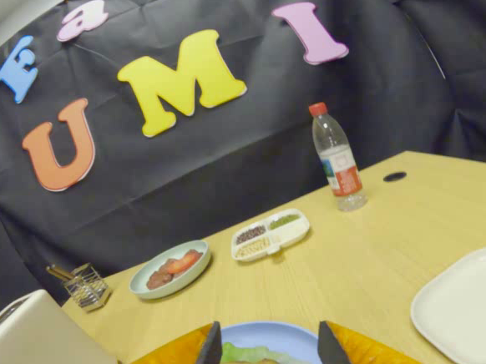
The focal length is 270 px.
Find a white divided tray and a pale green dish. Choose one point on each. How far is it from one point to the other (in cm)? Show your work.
White divided tray: at (271, 234), depth: about 53.1 cm
Pale green dish: at (171, 270), depth: about 52.1 cm
Difference across the image: about 22.9 cm
Depth difference = 53.1 - 52.1 = 1.0 cm
Distance = sqrt(difference across the image^2 + depth difference^2) = sqrt(22.9^2 + 1.0^2) = 22.9 cm
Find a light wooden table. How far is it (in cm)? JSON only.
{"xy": [370, 270], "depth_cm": 32.2}
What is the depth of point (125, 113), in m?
0.71
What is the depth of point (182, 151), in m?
0.76
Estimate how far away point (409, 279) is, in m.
0.27
